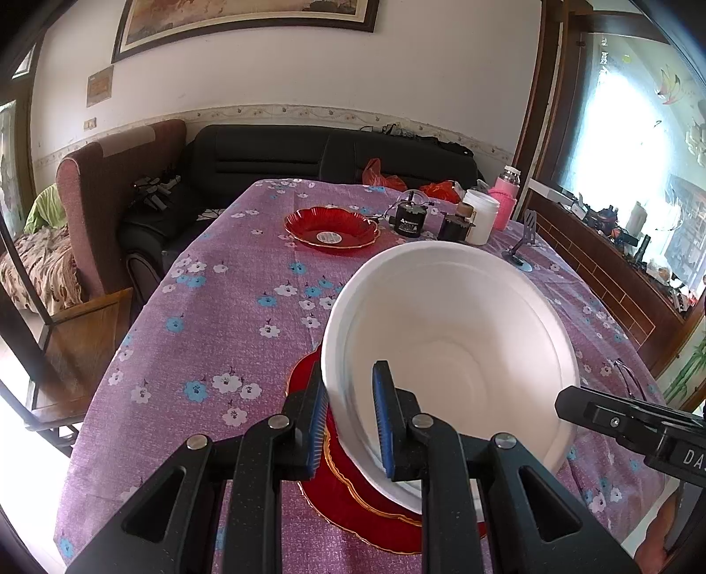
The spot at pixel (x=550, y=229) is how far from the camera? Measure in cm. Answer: ~115.1 centimeters
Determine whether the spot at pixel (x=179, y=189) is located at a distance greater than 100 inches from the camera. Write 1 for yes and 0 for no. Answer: 0
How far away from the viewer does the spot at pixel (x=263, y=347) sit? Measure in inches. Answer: ~10.3 inches
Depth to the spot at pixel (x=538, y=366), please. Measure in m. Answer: ~0.140 meters
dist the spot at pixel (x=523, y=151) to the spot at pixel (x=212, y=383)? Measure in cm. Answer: ~201.2 centimeters
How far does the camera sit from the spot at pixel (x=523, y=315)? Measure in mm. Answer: ~153 millimeters
